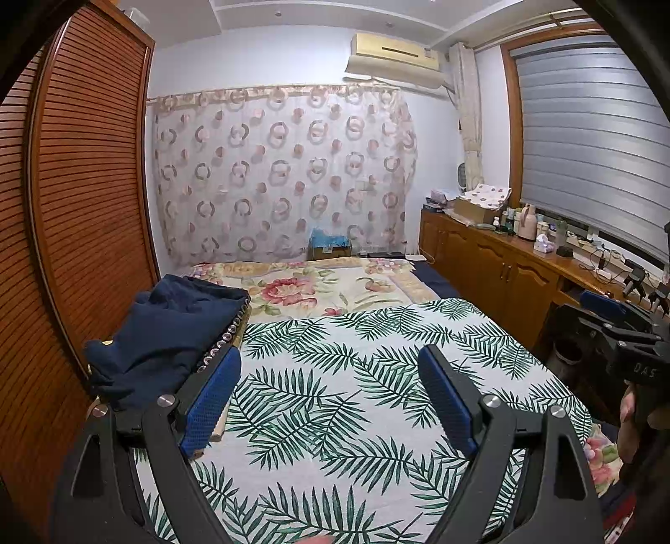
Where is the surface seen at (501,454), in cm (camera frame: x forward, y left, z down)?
(4.7, -4.7, 4.7)

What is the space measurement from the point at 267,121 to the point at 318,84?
517 mm

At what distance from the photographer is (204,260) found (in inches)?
80.42

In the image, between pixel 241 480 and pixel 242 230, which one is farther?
pixel 242 230

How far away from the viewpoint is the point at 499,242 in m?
1.342

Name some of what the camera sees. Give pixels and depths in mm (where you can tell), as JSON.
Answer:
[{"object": "navy garment", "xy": [168, 331], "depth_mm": 301}, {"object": "floral blanket", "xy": [318, 289], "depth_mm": 1228}, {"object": "slatted wooden wardrobe", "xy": [84, 209]}]

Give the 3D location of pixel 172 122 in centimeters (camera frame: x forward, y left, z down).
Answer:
(152.5, 127.0, -130.1)

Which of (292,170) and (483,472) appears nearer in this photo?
(483,472)

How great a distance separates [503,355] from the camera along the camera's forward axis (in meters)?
0.379

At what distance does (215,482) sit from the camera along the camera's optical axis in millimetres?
196

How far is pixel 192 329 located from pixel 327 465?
24.6 centimetres

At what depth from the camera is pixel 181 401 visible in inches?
2.80

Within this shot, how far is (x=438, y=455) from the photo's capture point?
0.235 meters

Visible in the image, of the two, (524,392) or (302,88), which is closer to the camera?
(524,392)

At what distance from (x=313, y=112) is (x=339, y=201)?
2.597ft

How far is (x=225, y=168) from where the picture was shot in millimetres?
1792

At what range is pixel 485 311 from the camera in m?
1.500

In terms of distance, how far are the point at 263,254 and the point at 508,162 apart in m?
2.148
